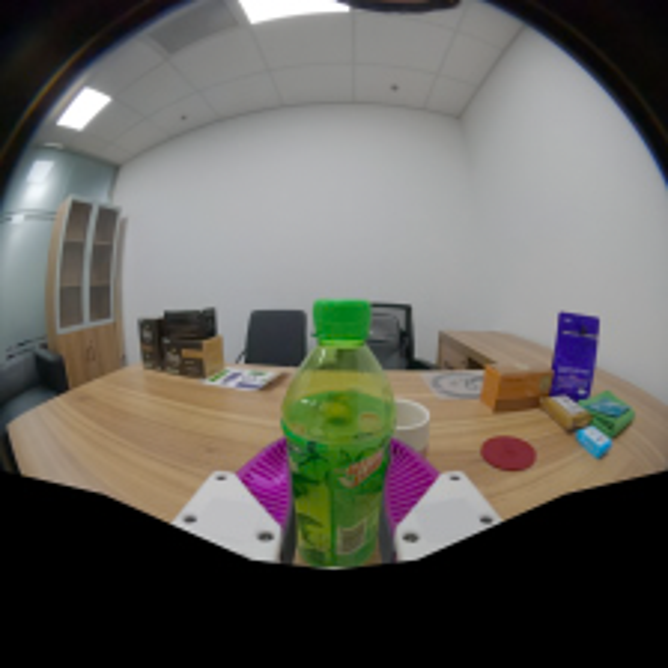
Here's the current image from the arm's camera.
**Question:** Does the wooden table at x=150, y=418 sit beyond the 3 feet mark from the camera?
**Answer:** No

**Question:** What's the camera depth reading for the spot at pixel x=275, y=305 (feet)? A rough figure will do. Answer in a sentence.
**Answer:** I'd say 6 feet.

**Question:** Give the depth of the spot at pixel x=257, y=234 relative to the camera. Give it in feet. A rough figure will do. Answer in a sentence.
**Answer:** It's roughly 6 feet from the lens.

